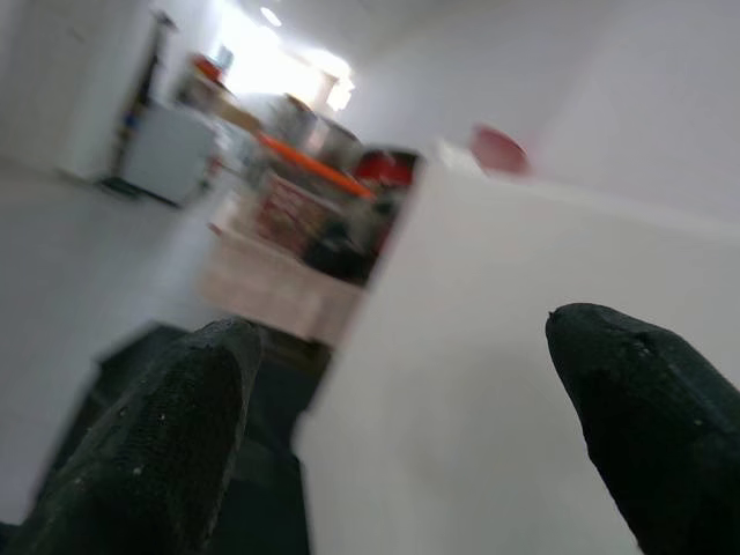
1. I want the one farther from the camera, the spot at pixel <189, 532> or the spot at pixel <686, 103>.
The spot at pixel <686, 103>
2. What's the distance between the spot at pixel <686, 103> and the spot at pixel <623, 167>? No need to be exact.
0.14 meters
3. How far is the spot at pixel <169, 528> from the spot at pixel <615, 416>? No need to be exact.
0.07 meters
